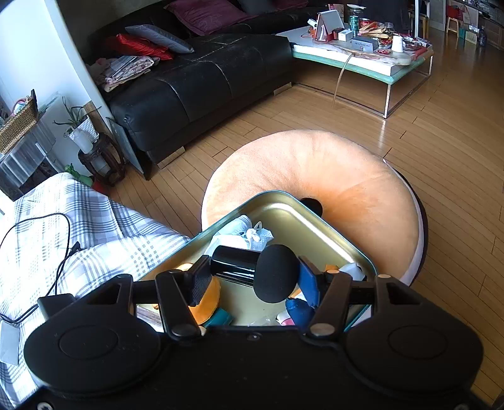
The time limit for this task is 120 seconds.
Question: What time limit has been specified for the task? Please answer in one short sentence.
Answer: The time limit is 120 seconds.

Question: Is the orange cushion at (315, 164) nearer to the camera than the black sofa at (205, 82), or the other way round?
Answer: The orange cushion.

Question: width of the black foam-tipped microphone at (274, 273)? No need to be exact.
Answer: Approximately 25 mm.

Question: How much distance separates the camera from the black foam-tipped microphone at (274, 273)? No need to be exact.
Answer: Approximately 125 mm.

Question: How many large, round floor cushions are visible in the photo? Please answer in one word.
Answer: One

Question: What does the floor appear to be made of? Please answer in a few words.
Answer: Wooden planks

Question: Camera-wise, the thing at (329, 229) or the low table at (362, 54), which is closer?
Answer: The thing at (329, 229).

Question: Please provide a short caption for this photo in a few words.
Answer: Robot gripper above a tray in a living room

